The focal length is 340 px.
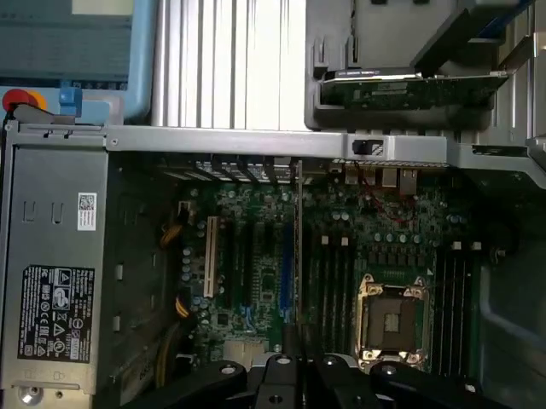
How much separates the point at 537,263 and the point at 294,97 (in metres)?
0.285

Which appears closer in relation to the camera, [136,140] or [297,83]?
[136,140]

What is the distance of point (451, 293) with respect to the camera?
35.6cm

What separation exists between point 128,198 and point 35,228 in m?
0.063

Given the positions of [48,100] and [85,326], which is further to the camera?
[48,100]

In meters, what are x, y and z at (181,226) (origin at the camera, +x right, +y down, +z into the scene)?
(-0.083, 0.016, 0.307)

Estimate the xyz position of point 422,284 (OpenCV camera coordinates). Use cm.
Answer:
(16.1, 8.1, 35.9)

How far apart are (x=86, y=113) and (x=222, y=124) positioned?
0.525ft

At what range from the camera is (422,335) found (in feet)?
1.171

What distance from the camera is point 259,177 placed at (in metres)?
0.322

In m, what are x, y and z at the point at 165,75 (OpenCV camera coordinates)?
(-0.126, -0.157, 0.394)

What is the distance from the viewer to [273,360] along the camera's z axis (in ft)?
0.359

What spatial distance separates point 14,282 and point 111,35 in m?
0.280

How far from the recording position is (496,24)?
317 millimetres

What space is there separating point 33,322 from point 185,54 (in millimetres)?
316

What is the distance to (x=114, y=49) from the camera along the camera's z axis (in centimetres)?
36.5

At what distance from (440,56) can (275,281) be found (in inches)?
11.33

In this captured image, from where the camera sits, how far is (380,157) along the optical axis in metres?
0.215

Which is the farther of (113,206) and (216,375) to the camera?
(113,206)

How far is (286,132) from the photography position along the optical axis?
0.709 feet

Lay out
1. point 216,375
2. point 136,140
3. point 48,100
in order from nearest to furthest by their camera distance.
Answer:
point 216,375 < point 136,140 < point 48,100

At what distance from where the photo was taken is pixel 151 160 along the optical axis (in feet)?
0.844

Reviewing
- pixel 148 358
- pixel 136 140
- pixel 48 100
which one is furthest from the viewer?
pixel 48 100
